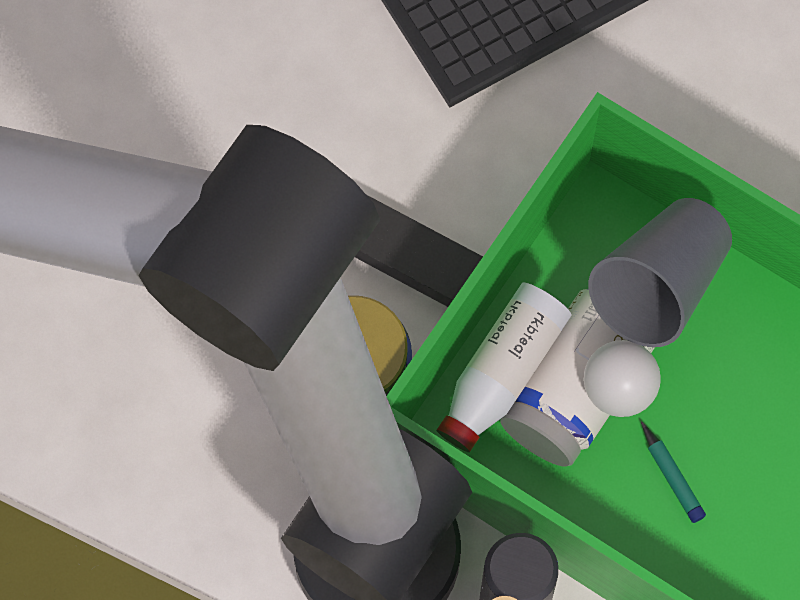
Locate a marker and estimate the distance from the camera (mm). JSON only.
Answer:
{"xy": [673, 476], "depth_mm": 2154}

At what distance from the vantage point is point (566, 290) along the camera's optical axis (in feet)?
7.262

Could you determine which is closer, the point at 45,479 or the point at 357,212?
the point at 357,212

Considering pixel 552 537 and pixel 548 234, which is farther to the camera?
pixel 548 234

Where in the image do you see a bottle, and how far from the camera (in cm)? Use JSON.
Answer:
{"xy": [503, 364], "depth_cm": 209.9}

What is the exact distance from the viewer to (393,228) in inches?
86.93

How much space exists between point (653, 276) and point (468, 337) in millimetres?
164

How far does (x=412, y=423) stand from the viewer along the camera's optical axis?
2057mm

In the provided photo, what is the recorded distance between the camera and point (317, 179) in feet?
5.177

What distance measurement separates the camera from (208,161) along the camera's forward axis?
7.380 feet

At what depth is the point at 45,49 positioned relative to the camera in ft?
7.478

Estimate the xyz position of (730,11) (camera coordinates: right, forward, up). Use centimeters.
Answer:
(26.8, 229.3, 23.4)

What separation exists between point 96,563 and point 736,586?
33.42 inches

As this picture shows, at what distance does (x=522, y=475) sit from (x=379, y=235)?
0.218 metres

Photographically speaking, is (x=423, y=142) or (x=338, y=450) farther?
(x=423, y=142)

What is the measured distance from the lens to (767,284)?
2216 millimetres

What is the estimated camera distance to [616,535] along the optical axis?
7.059ft

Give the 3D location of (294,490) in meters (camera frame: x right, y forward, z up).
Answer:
(-0.081, 2.165, -0.146)

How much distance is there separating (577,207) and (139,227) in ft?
2.290
